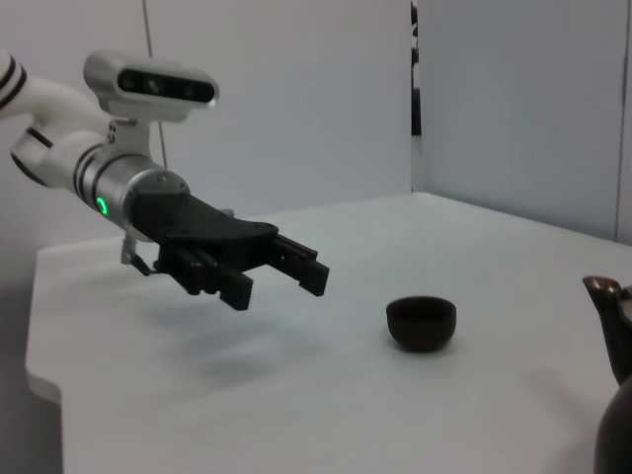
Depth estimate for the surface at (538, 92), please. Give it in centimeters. It's 73.8 cm away.
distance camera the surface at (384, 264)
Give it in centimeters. Approximately 62.5 cm.
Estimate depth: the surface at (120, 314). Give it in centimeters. About 51.9 cm from the camera.
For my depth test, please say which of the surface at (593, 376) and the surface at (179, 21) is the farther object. Farther: the surface at (179, 21)
